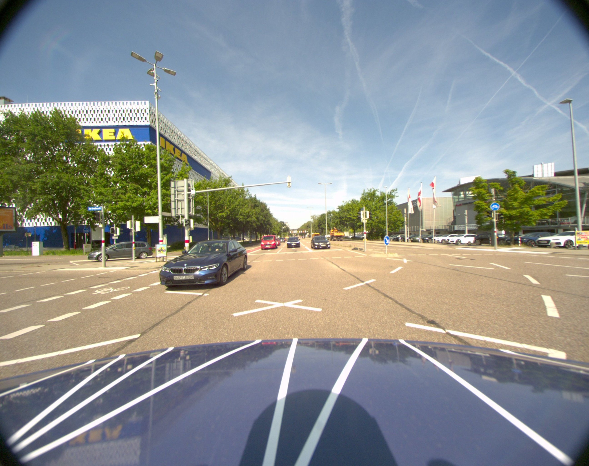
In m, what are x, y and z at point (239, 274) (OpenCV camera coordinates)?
(-2.43, 1.71, 8.98)

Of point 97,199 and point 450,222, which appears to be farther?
point 450,222

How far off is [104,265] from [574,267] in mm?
25399

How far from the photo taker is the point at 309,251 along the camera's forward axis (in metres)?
21.2

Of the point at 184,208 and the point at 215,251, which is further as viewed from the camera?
the point at 184,208

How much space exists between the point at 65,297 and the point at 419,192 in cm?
3526

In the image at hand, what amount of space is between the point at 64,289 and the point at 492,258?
65.5 feet

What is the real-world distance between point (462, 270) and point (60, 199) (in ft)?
127

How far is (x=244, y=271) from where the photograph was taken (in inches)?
359

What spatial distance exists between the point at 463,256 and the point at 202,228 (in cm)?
6393

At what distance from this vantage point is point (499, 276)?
7.08 metres

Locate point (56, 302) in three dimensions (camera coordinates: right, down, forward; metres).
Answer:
(-6.80, 1.90, 5.88)

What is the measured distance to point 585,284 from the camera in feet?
19.7

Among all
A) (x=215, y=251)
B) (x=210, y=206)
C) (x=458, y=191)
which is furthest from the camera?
(x=458, y=191)

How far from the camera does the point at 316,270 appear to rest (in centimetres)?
935

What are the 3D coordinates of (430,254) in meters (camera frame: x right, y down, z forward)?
(9.45, 1.35, 14.53)

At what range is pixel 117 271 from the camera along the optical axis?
1090 cm

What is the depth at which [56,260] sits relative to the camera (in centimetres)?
1911

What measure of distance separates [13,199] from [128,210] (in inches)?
555

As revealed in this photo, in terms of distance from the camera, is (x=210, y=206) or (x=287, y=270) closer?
(x=287, y=270)

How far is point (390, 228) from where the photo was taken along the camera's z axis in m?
40.0

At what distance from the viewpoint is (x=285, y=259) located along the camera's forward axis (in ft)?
49.1

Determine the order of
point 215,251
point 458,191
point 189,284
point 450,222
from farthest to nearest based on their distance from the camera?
point 450,222 > point 458,191 > point 215,251 > point 189,284
